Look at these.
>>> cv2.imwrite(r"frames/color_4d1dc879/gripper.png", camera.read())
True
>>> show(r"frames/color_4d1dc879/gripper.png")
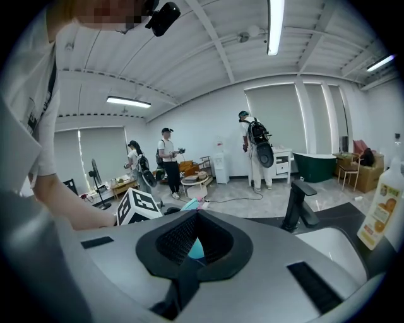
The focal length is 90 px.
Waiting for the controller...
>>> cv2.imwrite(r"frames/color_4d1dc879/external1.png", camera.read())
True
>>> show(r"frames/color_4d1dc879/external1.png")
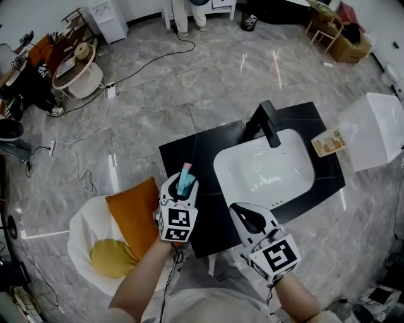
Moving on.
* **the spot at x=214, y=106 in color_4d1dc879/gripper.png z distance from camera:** 2.52 m
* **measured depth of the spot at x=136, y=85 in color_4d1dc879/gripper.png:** 1.56 m
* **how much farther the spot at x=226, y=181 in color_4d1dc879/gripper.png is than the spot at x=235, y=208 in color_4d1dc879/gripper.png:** 1.02 m
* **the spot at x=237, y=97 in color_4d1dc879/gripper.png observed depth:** 2.22 m
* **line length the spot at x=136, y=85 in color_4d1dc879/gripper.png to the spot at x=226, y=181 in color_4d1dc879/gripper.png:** 3.31 m
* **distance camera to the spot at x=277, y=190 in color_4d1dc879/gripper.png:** 1.67 m
